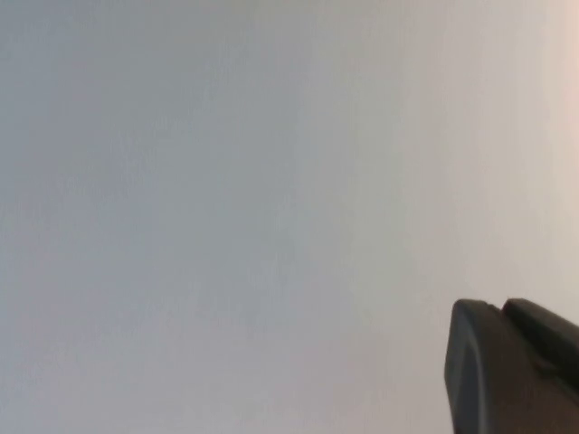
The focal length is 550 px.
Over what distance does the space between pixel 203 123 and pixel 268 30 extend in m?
0.09

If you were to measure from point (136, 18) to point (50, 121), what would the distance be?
102mm

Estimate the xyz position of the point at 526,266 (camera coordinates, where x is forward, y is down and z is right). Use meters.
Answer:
(0.495, 0.033, 0.215)

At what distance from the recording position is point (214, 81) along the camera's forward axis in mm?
434

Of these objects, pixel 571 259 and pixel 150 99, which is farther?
pixel 571 259

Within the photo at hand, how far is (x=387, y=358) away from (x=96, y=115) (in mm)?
320

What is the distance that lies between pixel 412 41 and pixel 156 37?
0.20 meters

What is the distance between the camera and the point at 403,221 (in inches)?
18.68

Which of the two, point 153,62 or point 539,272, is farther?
point 539,272

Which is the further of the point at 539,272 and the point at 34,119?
the point at 539,272

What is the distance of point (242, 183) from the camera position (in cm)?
45.2

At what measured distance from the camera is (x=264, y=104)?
0.44m

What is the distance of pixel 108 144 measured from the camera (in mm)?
433

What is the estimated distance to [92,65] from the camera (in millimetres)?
419

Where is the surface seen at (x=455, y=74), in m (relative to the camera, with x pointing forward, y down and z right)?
(0.458, -0.129, 0.140)

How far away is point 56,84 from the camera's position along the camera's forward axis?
1.372 feet

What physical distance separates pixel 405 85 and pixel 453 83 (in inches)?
1.61

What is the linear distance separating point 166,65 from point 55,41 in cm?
8.1

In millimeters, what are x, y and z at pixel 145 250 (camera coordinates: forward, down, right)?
(452, 18, -116)

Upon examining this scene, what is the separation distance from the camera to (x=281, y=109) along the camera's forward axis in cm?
44.5

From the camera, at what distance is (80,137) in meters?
0.43
